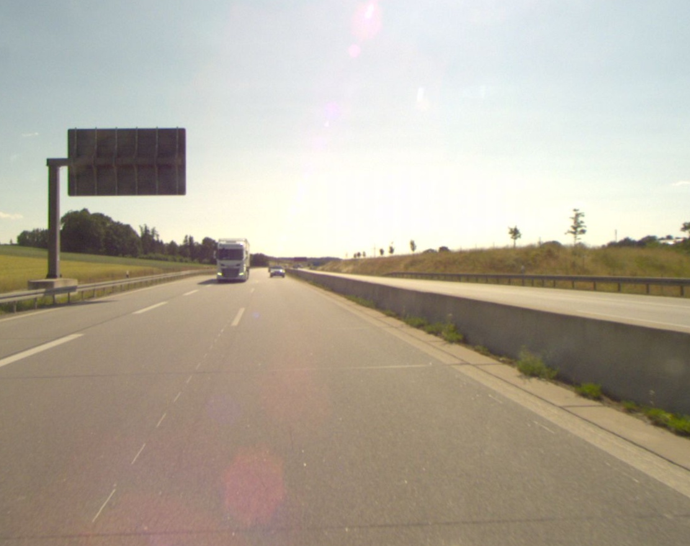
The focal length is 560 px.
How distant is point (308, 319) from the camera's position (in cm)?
1645

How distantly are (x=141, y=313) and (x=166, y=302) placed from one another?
6.16 m

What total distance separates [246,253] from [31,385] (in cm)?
4360

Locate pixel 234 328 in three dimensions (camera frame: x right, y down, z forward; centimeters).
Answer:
(-300, 144, 1455)

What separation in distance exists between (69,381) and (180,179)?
25991 millimetres

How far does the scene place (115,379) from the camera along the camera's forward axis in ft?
26.6

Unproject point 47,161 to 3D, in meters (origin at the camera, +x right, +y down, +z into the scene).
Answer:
(-17.35, -6.44, 30.50)

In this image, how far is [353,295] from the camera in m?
25.2

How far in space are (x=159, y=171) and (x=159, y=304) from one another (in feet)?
37.5

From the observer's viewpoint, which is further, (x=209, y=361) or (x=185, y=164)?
(x=185, y=164)

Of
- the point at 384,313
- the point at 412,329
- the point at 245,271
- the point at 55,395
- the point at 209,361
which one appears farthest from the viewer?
the point at 245,271

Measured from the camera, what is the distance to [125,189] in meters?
32.0

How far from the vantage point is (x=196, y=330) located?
1427 centimetres

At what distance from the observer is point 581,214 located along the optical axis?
61216 millimetres

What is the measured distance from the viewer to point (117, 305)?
23425 mm

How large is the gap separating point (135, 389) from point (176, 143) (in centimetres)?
2756

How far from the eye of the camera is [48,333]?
45.7 ft

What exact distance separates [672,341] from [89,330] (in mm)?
13871

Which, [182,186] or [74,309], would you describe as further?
[182,186]

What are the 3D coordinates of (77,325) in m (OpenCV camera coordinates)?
(-8.01, 1.56, 15.75)

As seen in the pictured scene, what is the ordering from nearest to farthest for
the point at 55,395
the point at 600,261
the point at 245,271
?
the point at 55,395
the point at 600,261
the point at 245,271

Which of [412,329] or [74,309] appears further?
[74,309]

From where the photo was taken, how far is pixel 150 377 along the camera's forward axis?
26.6 ft
